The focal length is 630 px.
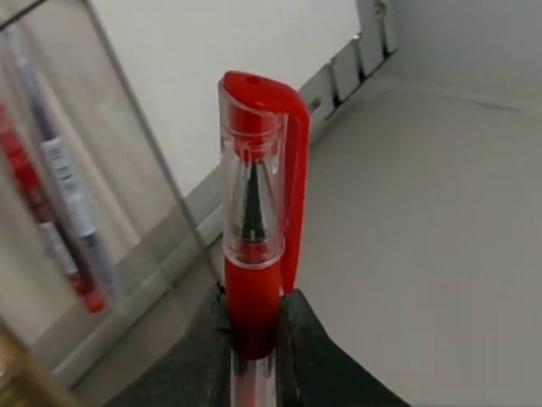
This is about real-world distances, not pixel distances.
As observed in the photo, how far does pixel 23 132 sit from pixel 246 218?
0.163 m

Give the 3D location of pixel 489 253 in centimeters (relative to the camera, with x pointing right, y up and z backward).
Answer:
(12.6, -2.9, -36.3)

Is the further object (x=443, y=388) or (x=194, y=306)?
(x=194, y=306)

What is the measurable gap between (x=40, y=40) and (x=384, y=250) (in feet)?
0.766

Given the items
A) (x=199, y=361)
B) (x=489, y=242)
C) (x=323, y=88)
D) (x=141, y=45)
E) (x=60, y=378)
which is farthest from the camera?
(x=323, y=88)

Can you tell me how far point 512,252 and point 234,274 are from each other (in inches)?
11.30

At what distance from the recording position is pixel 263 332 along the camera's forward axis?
0.121 meters

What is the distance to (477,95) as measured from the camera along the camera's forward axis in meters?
0.454

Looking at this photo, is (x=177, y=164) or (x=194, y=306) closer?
(x=177, y=164)

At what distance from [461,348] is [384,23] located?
23.2 cm

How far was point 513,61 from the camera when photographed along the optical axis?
41.7cm

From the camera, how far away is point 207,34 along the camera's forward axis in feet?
0.986

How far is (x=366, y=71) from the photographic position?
440 millimetres

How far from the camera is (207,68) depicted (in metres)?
0.308

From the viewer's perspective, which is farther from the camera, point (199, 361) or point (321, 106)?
point (321, 106)

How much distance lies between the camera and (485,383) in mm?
311

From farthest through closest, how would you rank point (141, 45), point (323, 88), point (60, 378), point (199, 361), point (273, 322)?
point (323, 88) → point (60, 378) → point (141, 45) → point (273, 322) → point (199, 361)

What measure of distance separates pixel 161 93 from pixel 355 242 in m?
0.164

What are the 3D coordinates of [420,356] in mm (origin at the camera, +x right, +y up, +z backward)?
(78, -80, -329)

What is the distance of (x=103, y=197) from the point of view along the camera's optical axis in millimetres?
275

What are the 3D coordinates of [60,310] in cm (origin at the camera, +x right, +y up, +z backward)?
(-9.5, -4.8, -28.1)

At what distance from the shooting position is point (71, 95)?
248 mm

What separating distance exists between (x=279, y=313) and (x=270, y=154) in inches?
1.60
